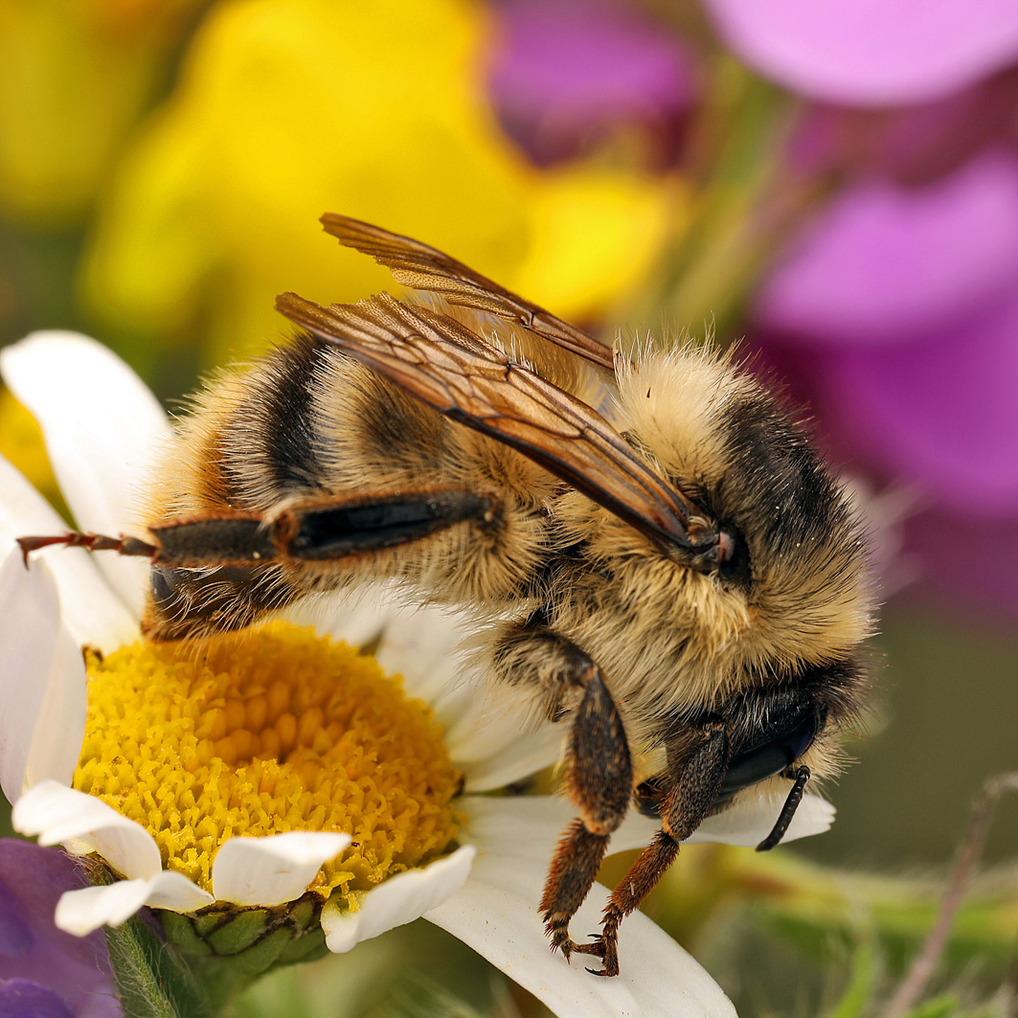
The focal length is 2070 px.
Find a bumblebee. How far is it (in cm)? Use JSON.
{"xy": [540, 538], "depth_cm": 4.2}
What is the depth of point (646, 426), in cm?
4.2
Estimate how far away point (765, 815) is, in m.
0.044
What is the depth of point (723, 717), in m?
0.042
